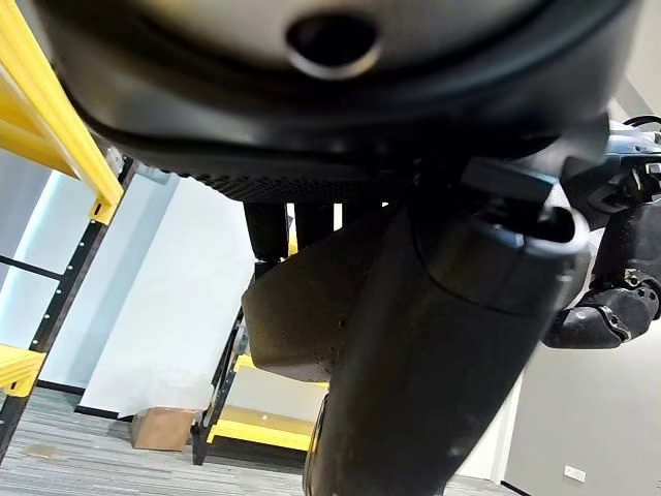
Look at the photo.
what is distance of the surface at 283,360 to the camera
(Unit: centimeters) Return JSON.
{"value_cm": 10.2}
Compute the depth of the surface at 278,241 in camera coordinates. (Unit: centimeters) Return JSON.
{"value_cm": 13.3}
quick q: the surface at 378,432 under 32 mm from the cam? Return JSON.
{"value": false}
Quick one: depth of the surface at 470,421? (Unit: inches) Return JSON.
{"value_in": 2.8}
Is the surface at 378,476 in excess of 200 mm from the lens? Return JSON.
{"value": false}
